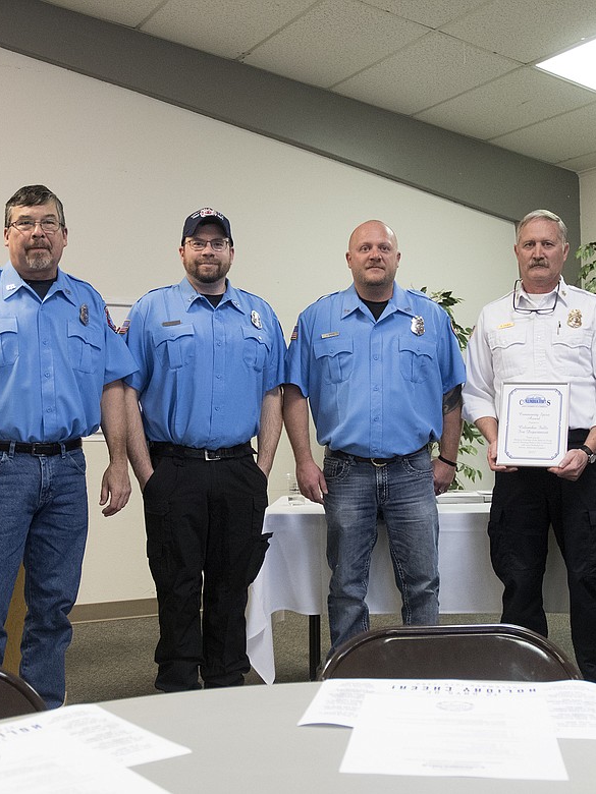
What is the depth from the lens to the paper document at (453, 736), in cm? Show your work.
Opposite edges: (347, 742), (560, 749)
Real size parallel to the image plane ≈ 23.0 cm
Size in the image = sqrt((560 - 347)^2 + (749 - 742)^2) = 213 px
Focal length ≈ 890 px
Distance from the camera = focal length * real size / size in the image = 890 * 23.0 / 213 = 96.1 cm
